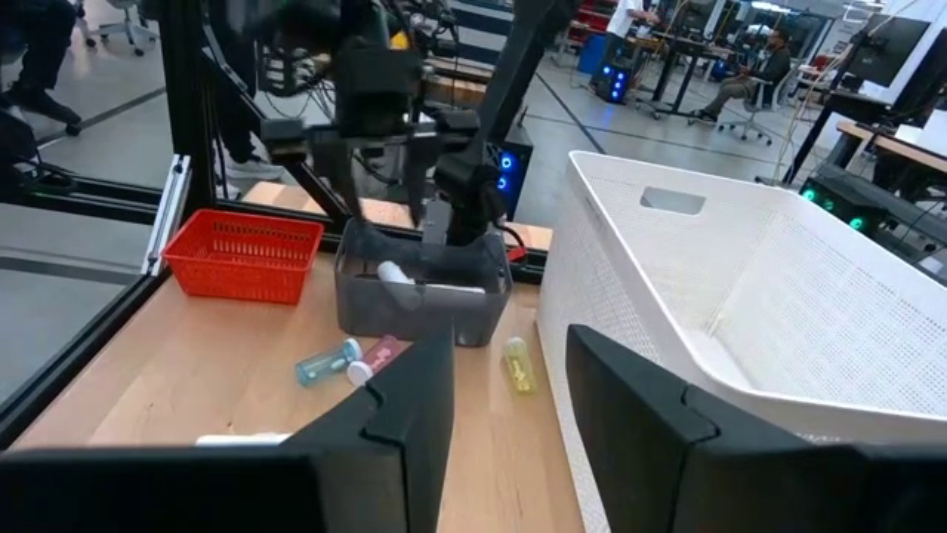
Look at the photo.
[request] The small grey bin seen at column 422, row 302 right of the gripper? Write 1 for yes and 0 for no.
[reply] 0
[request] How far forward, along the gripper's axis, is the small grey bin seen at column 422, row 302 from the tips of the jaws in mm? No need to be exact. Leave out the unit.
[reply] 357
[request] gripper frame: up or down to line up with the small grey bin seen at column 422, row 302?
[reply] down
